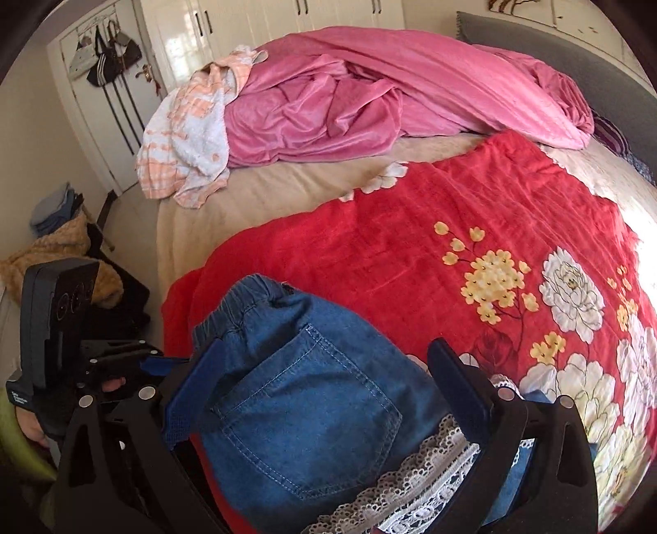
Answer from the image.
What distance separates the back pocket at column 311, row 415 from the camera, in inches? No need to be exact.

Around 6 inches.

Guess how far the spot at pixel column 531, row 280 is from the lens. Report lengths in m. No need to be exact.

0.20 metres or so.

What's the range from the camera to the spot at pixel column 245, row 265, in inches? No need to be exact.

I'd say 10 inches.

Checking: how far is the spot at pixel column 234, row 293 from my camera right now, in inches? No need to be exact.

Depth: 7 inches.

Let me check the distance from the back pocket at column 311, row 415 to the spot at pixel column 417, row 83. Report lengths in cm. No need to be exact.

I get 59 centimetres.

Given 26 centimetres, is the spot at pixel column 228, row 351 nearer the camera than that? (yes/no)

yes

